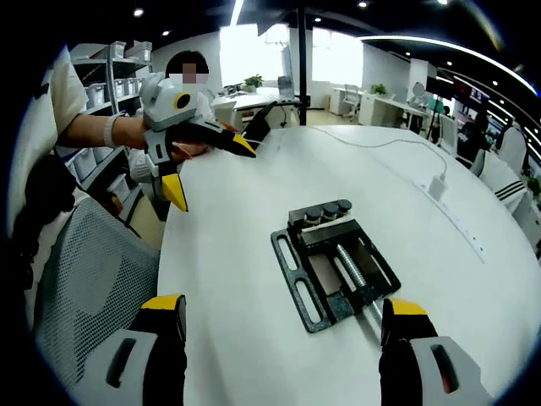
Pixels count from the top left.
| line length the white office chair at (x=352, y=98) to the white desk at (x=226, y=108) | 112in |
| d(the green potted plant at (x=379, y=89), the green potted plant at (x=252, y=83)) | 105in |
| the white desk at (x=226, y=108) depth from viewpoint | 86in |
